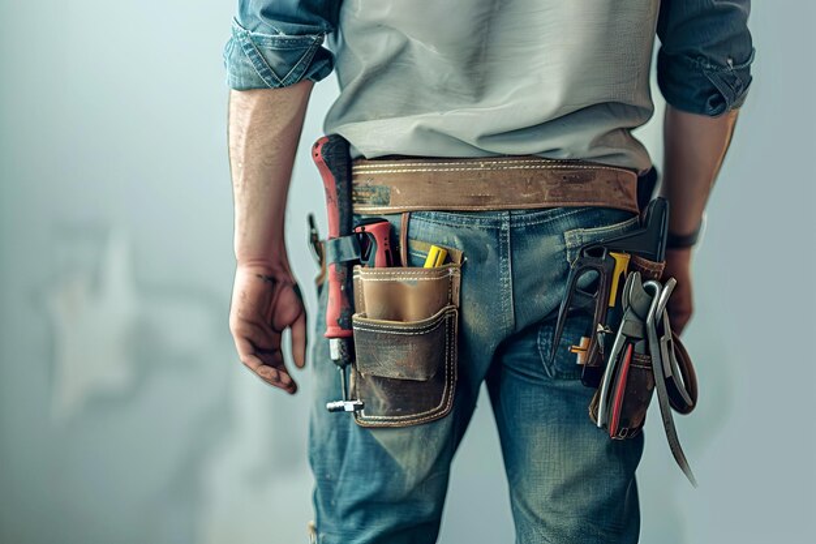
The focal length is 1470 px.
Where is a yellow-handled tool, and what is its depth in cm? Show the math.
Pixel: (617, 275)
Edges: (612, 307), (622, 253)
Apparent size = sqrt((622 - 612)^2 + (307 - 253)^2) = 55 px
Actual size ≈ 6.7 cm
Depth = focal length * actual size / apparent size = 1470 * 6.7 / 55 = 179.1 cm
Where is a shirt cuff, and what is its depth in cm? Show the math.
Pixel: (274, 59)
Edges: (224, 59), (333, 58)
Apparent size = sqrt((333 - 224)^2 + (59 - 58)^2) = 109 px
Actual size ≈ 13.4 cm
Depth = focal length * actual size / apparent size = 1470 * 13.4 / 109 = 180.7 cm
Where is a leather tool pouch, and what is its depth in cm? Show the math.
Pixel: (645, 373)
Edges: (635, 436), (660, 262)
Apparent size = sqrt((660 - 635)^2 + (436 - 262)^2) = 176 px
Actual size ≈ 21.9 cm
Depth = focal length * actual size / apparent size = 1470 * 21.9 / 176 = 182.9 cm
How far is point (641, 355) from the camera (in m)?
1.85
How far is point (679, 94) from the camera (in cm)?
200.2
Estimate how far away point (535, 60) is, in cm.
178.2
